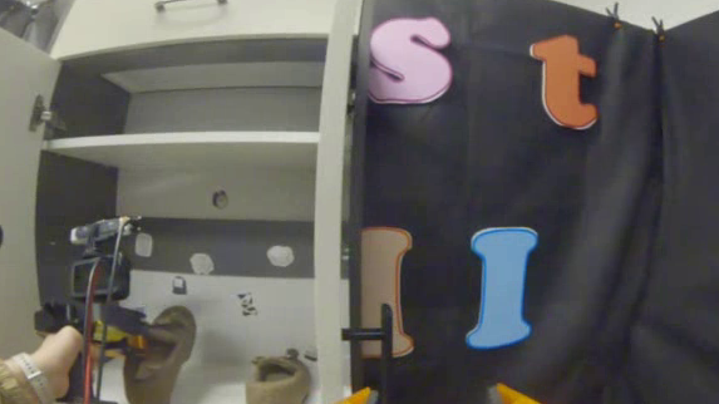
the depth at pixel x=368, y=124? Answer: It's about 774 mm away.
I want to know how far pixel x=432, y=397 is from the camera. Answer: 753 mm, roughly.
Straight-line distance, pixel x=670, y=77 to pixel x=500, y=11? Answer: Roughly 491 mm.
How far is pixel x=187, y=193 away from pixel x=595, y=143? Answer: Looks like 880 mm.
